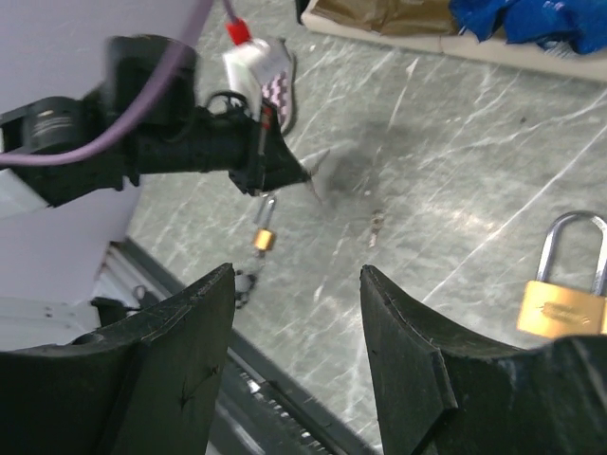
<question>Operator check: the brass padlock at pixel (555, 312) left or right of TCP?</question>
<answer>Right.</answer>
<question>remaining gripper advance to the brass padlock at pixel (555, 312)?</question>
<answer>65 mm.</answer>
